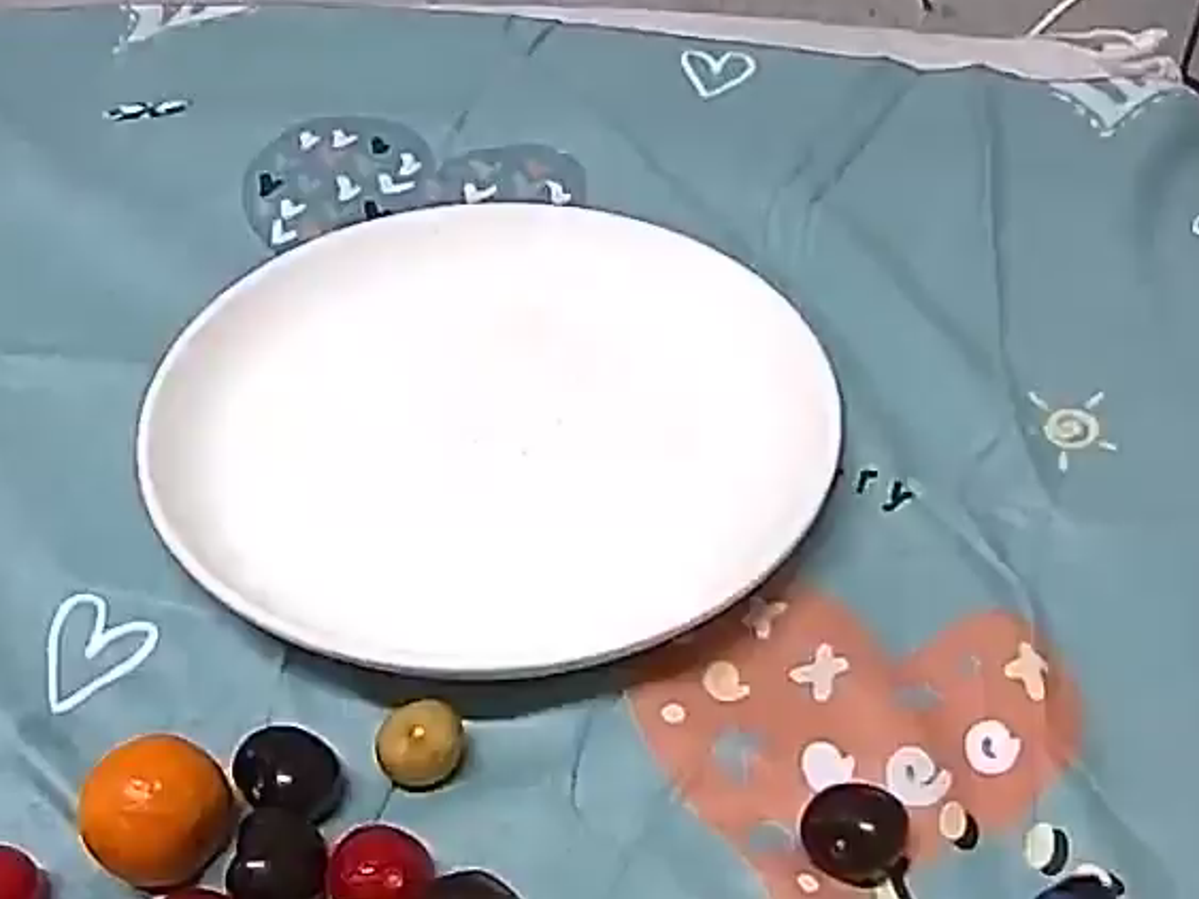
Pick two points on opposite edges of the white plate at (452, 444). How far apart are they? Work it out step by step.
Actual size ~ 25.6 cm
Opposite edges: (137, 442), (840, 442)
Size in the image = 840 - 137 = 703 px
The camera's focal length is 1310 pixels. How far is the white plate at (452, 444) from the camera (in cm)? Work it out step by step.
Distance from the camera = focal length * actual size / size in the image = 1310 * 25.6 / 703 = 47.7 cm
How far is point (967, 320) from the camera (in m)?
0.53
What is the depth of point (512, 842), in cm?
38.5
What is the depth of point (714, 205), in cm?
60.4
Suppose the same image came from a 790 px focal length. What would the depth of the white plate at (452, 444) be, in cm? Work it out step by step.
Distance from the camera = focal length * actual size / size in the image = 790 * 25.6 / 703 = 28.8 cm
